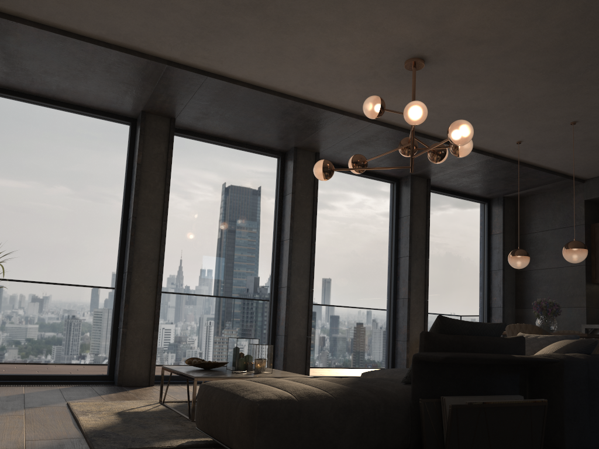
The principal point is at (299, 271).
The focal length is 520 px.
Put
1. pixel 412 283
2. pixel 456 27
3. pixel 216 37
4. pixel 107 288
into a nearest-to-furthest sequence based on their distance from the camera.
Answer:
pixel 456 27 → pixel 216 37 → pixel 107 288 → pixel 412 283

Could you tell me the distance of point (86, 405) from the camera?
12.8 feet

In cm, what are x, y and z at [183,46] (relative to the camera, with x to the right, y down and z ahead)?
(-100, -195, 447)

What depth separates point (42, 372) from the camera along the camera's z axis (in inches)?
210

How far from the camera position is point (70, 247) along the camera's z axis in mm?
5548

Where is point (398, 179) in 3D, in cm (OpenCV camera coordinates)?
(147, -138, 771)

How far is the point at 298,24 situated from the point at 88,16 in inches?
65.8

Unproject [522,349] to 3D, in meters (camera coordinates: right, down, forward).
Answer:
(1.32, 0.46, 3.06)

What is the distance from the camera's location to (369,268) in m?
7.38

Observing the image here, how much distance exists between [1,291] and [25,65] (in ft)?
7.24

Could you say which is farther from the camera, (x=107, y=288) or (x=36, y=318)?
(x=107, y=288)

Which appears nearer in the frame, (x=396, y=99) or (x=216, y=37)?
(x=216, y=37)

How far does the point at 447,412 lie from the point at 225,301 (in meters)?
4.13

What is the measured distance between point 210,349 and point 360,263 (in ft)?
8.10

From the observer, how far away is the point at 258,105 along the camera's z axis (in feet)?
17.9

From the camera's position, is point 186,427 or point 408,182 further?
point 408,182

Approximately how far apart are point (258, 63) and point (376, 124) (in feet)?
5.51

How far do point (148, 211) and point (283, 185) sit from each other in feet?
6.14

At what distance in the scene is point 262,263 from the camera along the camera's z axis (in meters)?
6.60

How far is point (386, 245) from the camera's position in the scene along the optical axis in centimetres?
756

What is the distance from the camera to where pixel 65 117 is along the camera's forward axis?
18.5 feet

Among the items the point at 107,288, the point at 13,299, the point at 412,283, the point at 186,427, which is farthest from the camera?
the point at 412,283

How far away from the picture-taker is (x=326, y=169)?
457 cm
